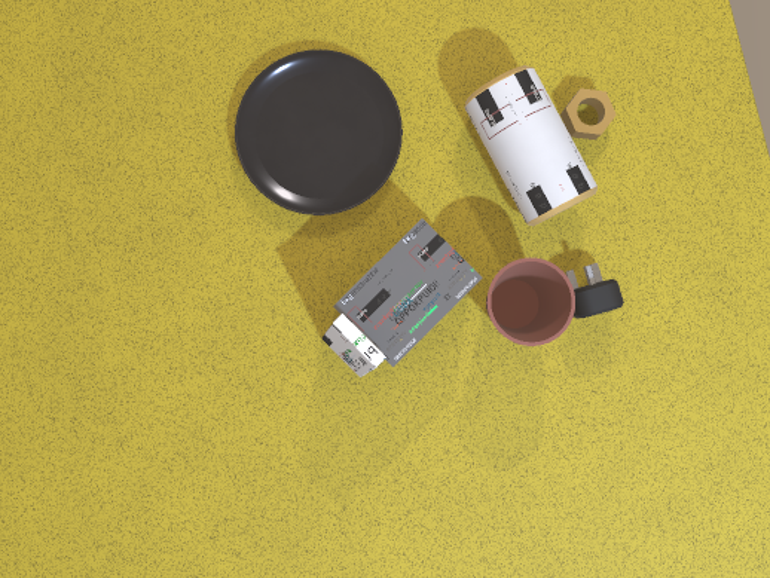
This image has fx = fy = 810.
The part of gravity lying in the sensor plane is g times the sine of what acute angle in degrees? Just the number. 3
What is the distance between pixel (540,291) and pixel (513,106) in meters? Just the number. 0.161
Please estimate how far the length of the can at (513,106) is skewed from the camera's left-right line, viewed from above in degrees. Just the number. 62
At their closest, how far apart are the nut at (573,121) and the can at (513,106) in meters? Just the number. 0.014
